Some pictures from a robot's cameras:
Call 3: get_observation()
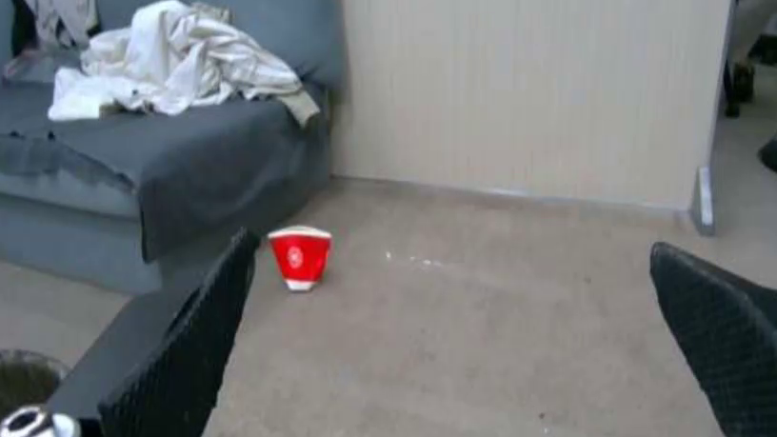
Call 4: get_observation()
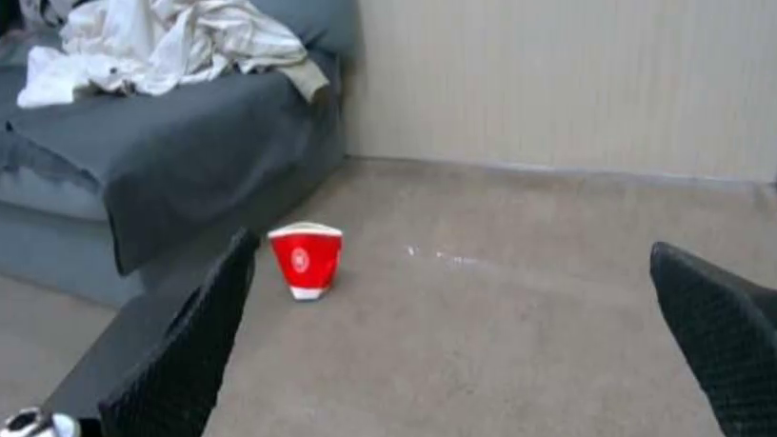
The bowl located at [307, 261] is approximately 129mm in width.
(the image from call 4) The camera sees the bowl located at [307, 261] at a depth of 924mm.
